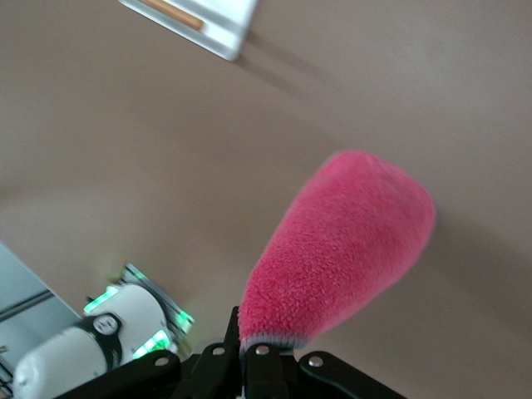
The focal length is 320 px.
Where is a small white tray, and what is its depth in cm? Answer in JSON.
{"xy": [214, 24], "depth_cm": 49.0}
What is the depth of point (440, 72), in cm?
39.6
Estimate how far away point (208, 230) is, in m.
0.59
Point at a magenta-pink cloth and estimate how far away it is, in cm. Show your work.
Location: (355, 229)
Opposite edges: (277, 228), (374, 295)
Span in the image = √((374 - 277)² + (295 - 228)²) = 118 px
True span ≈ 6.7 cm
Depth = focal length × true span / span in the image = 320 × 6.7 / 118 = 18.2 cm
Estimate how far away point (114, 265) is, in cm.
72.2
